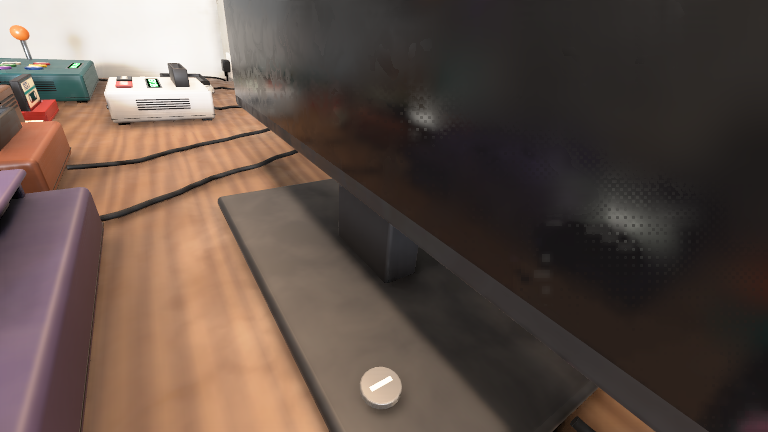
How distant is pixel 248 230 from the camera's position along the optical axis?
0.304 m

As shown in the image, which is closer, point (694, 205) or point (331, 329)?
point (694, 205)

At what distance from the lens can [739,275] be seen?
80 millimetres

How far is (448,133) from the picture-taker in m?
0.150

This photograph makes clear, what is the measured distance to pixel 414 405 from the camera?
16.9 cm

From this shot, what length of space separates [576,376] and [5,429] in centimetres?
25.1

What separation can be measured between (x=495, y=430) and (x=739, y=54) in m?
0.166

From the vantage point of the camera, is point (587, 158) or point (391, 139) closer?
point (587, 158)

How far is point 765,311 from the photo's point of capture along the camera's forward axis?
0.255 feet

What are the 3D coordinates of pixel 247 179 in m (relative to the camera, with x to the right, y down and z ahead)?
(-0.178, -0.048, 0.435)

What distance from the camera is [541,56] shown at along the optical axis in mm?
109

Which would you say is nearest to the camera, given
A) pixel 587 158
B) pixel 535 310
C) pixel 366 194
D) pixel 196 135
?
pixel 587 158

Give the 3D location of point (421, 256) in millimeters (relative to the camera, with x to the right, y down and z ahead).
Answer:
(32, 35, 287)

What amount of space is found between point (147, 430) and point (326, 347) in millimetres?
92

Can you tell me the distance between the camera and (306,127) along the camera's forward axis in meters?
0.289

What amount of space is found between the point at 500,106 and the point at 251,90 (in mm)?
372

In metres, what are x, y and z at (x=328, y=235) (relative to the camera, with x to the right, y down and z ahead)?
(-0.051, 0.018, 0.306)

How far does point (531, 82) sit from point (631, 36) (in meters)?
0.030

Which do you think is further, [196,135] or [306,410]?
[196,135]

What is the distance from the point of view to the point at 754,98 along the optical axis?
7.2 centimetres

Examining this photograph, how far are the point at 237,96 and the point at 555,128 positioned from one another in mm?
485

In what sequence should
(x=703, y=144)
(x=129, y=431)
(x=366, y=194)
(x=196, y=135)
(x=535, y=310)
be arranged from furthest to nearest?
(x=196, y=135), (x=366, y=194), (x=129, y=431), (x=535, y=310), (x=703, y=144)

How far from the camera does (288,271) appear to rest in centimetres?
25.6
